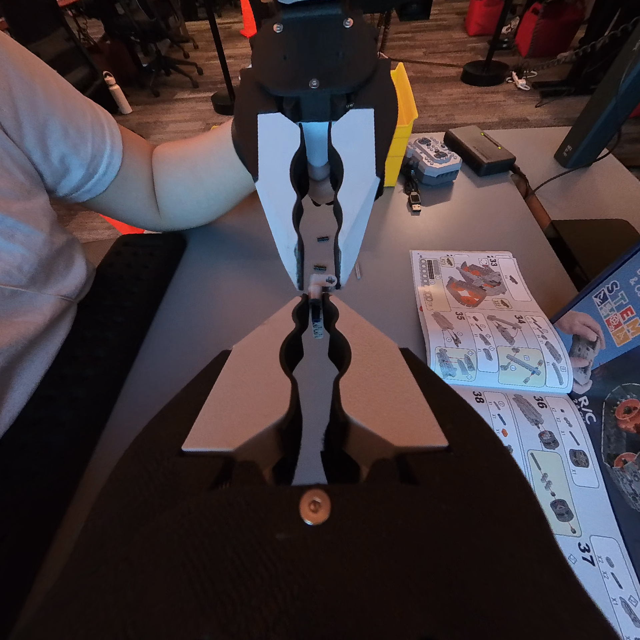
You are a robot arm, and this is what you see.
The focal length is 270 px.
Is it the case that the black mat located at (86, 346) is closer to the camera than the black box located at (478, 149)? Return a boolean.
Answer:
True
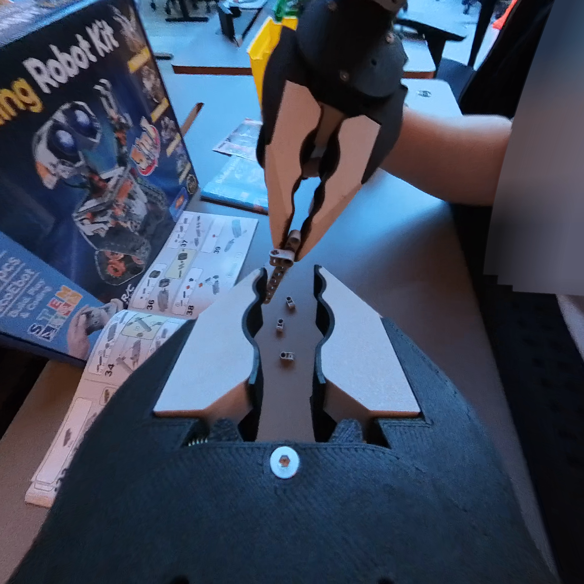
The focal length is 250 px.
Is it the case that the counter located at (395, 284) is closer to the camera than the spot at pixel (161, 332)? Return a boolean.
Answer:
False
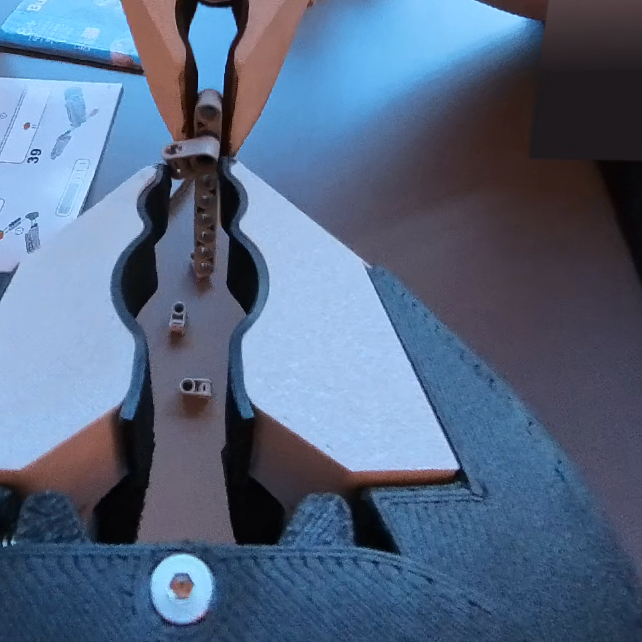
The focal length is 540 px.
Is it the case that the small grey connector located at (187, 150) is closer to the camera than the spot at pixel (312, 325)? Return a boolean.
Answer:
False
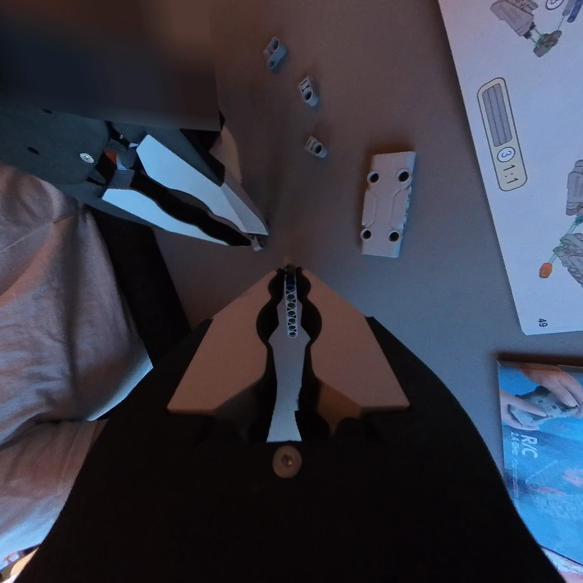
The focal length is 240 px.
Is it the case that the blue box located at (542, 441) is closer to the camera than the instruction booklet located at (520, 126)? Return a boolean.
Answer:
False
